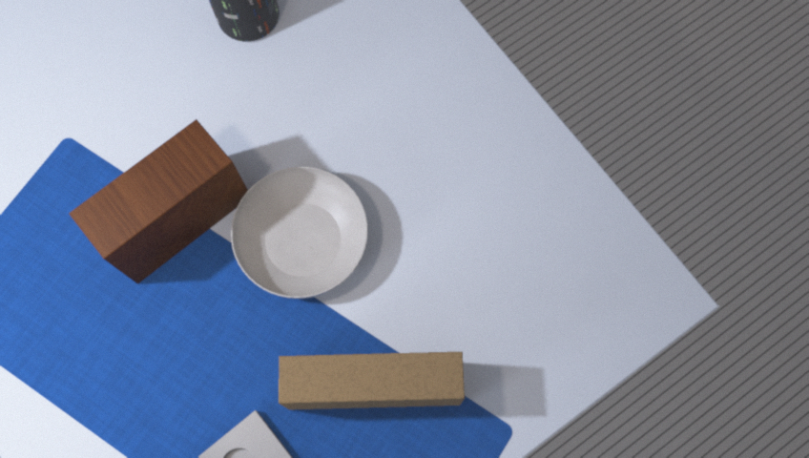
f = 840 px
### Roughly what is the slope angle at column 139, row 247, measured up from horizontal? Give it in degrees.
90

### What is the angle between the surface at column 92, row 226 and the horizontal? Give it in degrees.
0

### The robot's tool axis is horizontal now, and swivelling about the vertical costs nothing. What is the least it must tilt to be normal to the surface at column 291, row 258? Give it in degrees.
90

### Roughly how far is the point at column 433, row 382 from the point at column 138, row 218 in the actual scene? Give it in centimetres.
33

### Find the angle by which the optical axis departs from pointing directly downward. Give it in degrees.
17

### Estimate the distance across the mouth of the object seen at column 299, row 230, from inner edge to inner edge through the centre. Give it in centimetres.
14

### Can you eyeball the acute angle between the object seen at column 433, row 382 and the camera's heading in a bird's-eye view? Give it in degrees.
89

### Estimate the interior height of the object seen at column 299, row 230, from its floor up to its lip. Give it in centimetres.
3

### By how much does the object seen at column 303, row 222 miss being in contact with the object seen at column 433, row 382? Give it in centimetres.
7

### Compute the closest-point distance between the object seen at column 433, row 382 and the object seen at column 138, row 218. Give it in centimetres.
18

